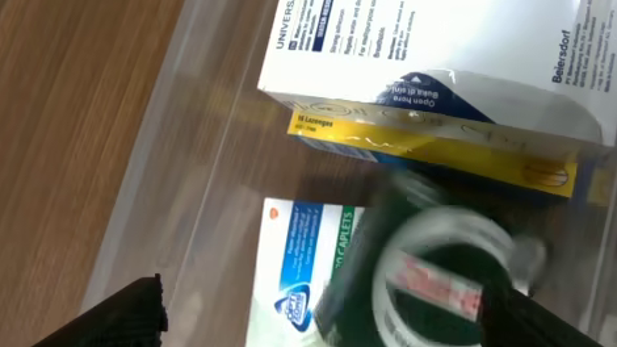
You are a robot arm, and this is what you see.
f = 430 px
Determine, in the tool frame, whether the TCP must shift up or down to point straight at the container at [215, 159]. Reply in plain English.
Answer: It's down.
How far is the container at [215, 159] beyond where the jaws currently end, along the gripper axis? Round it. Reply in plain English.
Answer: 14 cm ahead.
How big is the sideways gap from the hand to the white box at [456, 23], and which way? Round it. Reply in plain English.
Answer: 4 cm right, approximately.
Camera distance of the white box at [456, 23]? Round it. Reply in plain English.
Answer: 12 cm from the camera.
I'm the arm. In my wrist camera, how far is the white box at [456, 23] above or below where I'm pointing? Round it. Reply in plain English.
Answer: 5 cm up.
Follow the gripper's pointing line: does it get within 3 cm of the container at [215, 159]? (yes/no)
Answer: No.
